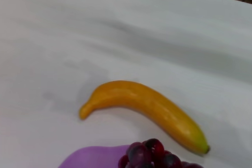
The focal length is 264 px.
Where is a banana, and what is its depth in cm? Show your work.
Pixel: (147, 107)
Endpoints: (90, 95), (200, 127)
Span in the image = sqrt((200 - 90)**2 + (127 - 95)**2) = 115 px
Actual span ~ 16.0 cm
Distance from the camera = focal length * actual span / span in the image = 264 * 16.0 / 115 = 36.7 cm
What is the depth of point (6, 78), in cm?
44.4
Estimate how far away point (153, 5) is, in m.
0.574
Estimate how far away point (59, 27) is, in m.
0.525
